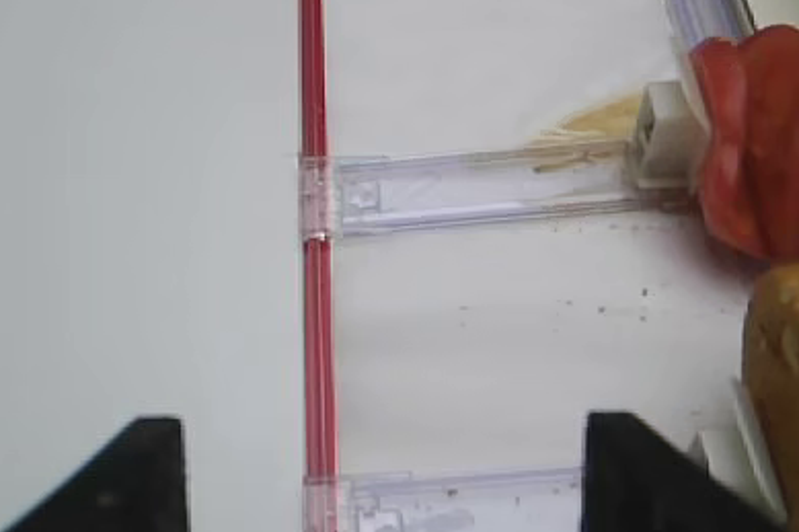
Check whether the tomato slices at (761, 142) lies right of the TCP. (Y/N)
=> Y.
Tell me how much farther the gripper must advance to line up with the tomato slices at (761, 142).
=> 9.4 inches.
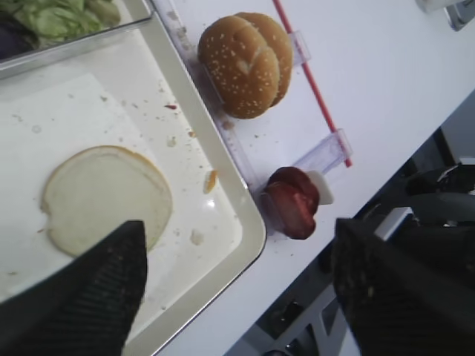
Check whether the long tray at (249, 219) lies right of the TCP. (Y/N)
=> Y.
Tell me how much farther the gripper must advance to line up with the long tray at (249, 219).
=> 7.9 inches.
